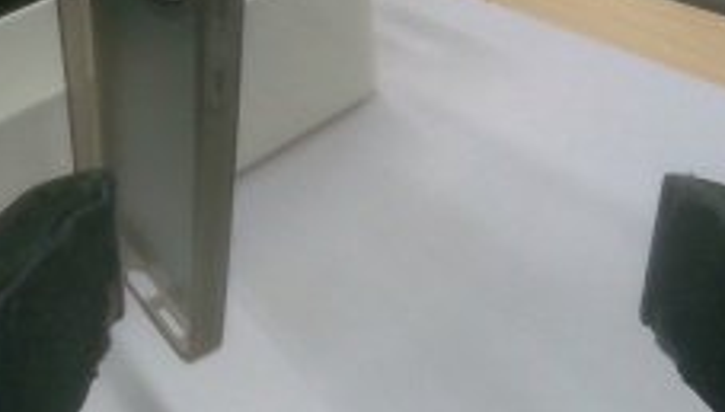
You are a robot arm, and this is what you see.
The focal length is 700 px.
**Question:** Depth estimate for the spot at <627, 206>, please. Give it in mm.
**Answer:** 320 millimetres

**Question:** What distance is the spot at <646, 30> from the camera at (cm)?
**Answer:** 45.7 centimetres

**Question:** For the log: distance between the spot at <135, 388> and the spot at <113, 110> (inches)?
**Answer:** 5.2 inches

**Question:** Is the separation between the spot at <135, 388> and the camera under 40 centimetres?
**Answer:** yep

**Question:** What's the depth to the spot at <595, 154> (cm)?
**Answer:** 34.6 centimetres

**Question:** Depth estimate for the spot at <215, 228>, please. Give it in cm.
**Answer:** 17.3 centimetres

